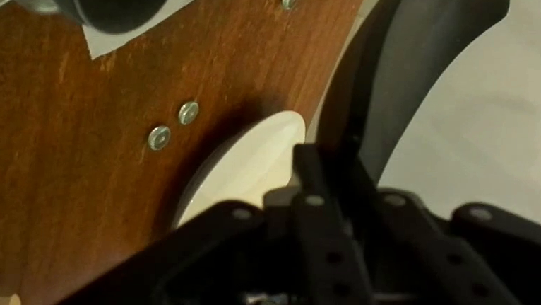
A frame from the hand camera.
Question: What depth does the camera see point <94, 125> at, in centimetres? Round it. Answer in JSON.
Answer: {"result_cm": 33}

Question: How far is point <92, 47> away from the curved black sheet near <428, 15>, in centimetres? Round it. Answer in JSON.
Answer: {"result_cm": 19}

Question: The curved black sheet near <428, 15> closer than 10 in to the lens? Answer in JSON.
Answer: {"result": true}

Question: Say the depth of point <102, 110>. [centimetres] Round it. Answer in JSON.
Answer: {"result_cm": 33}

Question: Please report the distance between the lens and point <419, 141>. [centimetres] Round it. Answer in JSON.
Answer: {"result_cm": 202}

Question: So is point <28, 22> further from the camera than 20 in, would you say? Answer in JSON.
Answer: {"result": false}

